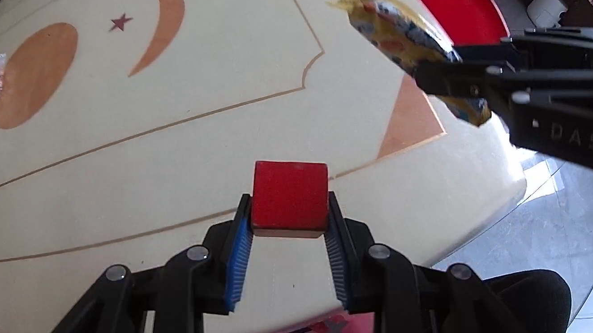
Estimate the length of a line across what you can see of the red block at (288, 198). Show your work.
Physical span ≈ 2.9 cm
Edge pixels: (252, 197), (328, 200)
Span in the image = √((328 - 252)² + (200 - 197)²) = 76 px
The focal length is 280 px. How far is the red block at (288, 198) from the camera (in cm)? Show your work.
Depth = focal length × physical span / span in the image = 280 × 2.9 / 76 = 10.7 cm
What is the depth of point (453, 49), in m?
0.137
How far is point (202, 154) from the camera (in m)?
0.255
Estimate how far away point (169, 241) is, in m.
0.220
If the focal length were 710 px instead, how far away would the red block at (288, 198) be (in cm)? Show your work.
Depth = focal length × physical span / span in the image = 710 × 2.9 / 76 = 27.1 cm
